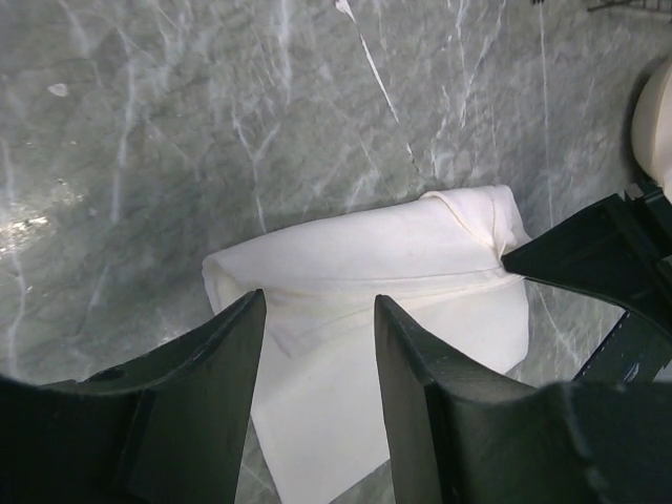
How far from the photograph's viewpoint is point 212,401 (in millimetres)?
90

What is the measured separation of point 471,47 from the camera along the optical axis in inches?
12.86

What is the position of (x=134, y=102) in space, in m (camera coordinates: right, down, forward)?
(-0.103, -0.079, 0.211)

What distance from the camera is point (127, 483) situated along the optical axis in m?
0.061

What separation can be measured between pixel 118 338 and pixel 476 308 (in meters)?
0.262

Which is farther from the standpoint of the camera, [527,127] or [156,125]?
[527,127]

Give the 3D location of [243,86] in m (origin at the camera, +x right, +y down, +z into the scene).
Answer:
(-0.053, -0.098, 0.238)

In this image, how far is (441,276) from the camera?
0.308 metres

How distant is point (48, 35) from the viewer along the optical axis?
19.1cm

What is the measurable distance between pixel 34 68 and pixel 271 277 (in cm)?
15.4

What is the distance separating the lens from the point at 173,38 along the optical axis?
8.58 inches

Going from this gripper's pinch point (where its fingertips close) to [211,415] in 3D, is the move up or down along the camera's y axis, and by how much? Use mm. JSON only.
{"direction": "down", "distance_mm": 18}

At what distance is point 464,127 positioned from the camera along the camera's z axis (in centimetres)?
32.9

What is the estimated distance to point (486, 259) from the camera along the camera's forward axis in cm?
32.5

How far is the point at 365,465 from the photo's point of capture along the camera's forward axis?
0.291 m

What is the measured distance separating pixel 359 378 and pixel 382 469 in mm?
75

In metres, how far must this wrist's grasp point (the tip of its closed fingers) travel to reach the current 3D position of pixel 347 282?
0.122

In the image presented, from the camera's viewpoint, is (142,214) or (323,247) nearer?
(142,214)

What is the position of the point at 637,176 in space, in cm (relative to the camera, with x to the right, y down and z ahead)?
(35.2, -9.0, 47.1)

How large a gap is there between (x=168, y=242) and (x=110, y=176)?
4.3 centimetres

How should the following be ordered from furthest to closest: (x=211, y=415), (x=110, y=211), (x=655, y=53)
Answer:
(x=655, y=53), (x=110, y=211), (x=211, y=415)

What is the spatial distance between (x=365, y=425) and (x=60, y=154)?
250mm

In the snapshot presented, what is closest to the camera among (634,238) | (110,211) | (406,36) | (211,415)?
(211,415)

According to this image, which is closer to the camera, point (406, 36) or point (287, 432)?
point (287, 432)

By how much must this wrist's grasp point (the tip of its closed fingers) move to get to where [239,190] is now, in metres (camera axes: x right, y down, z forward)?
(-0.050, -0.055, 0.093)

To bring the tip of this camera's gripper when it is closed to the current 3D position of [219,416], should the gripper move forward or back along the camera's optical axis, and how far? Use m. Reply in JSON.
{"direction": "back", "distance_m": 0.053}

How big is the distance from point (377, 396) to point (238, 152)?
0.195 metres
